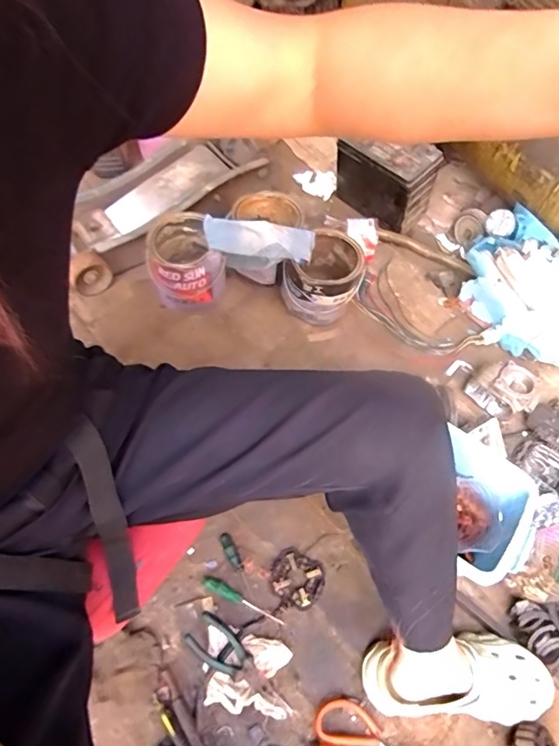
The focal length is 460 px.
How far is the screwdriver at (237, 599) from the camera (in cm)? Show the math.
Edge pixels: (202, 581), (283, 622)
Real span parallel to the image plane: about 14.4 cm
Apparent span = sqrt((283 - 202)^2 + (622 - 581)^2) = 91 px
Depth = focal length * real span / apparent span = 460 * 14.4 / 91 = 72.8 cm
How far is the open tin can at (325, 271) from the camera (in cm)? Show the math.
Edge pixels: (322, 228), (322, 325)
Real span parallel to the image plane: about 21.9 cm
Apparent span = 325 - 228 = 97 px
Depth = focal length * real span / apparent span = 460 * 21.9 / 97 = 103.9 cm
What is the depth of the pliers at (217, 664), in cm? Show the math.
Edge pixels: (204, 612), (263, 691)
Real span parallel to the image plane: about 14.8 cm
Apparent span = sqrt((263 - 204)^2 + (691 - 612)^2) = 99 px
Depth = focal length * real span / apparent span = 460 * 14.8 / 99 = 68.8 cm
